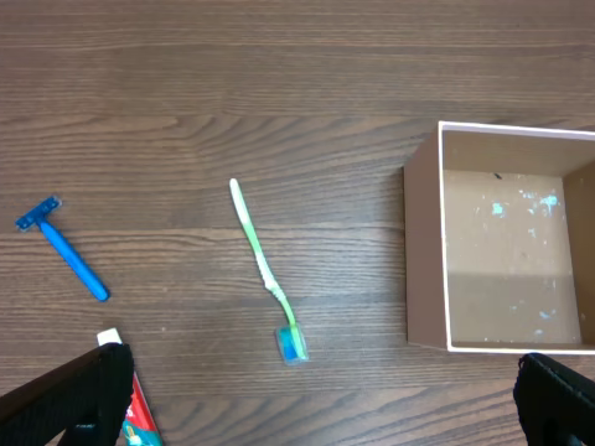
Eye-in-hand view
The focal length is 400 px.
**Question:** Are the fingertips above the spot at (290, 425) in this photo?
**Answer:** Yes.

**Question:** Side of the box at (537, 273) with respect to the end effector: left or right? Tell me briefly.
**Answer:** The box at (537, 273) is positioned to the gripper's right.

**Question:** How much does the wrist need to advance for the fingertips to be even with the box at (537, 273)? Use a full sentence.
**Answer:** For the fingertips to be even with the box at (537, 273), the arm must advance 28.4 cm.

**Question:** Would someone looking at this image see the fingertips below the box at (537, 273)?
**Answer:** Yes.

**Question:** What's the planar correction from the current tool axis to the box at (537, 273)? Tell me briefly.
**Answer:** Go 22.5 cm to the right and 15.8 cm down.

